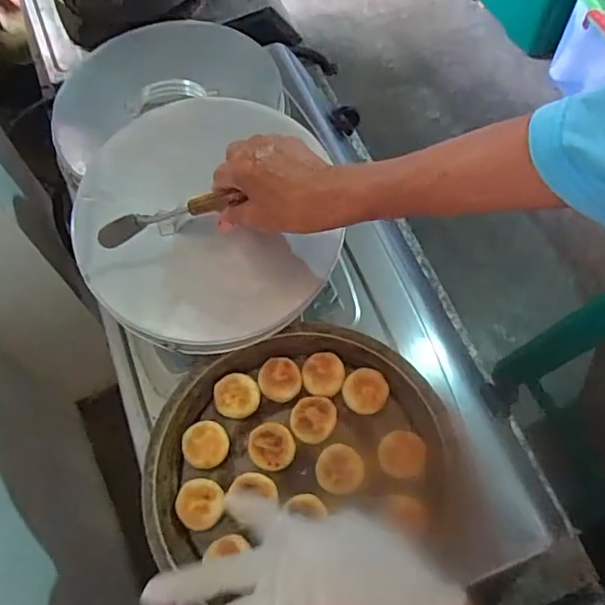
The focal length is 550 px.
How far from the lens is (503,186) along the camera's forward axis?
1.261 ft

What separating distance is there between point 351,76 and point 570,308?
797 millimetres

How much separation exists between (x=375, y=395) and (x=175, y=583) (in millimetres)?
224

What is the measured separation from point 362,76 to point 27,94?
880 mm

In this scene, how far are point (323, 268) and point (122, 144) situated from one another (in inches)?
9.21

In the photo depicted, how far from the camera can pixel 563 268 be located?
4.015 ft

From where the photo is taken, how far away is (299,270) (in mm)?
517

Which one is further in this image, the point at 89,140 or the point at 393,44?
the point at 393,44

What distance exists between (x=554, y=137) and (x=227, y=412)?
1.127ft

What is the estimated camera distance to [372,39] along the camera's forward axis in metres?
1.53

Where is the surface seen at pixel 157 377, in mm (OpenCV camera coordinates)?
(-155, 80, 587)

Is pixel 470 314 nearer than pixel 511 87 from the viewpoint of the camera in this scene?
Yes

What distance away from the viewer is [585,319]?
87.2cm

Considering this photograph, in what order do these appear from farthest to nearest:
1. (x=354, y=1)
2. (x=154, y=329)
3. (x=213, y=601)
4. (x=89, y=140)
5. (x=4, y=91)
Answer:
1. (x=354, y=1)
2. (x=4, y=91)
3. (x=89, y=140)
4. (x=154, y=329)
5. (x=213, y=601)

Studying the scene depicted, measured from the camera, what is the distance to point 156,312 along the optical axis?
19.19 inches

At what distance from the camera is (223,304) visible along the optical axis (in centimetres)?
49.4

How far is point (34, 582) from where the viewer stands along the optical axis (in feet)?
2.08

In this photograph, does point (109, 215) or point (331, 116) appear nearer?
point (109, 215)

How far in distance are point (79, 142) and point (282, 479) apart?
0.41m

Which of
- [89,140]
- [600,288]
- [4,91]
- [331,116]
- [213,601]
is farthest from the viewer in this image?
[4,91]

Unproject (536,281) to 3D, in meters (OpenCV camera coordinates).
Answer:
(0.525, -0.047, 1.239)

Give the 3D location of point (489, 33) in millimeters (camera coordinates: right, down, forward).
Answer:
(530, -764, 1565)

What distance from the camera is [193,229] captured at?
535 mm
